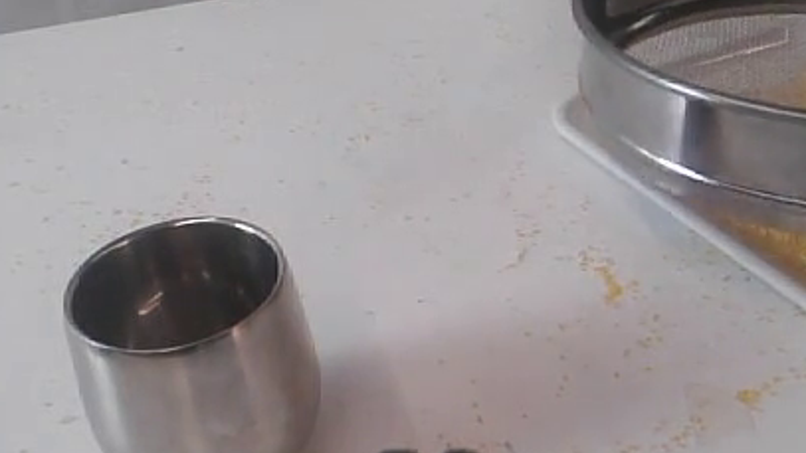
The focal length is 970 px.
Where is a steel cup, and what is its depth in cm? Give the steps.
Location: (195, 362)
Opposite edges: (81, 399), (308, 328)
Apparent size = sqrt((308 - 81)^2 + (399 - 328)^2) = 238 px
Physical size ≈ 6.9 cm
Distance from the camera = focal length * physical size / apparent size = 970 * 6.9 / 238 = 28.1 cm
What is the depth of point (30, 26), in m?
0.730
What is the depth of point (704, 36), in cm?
53.2
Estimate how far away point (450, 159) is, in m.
0.481
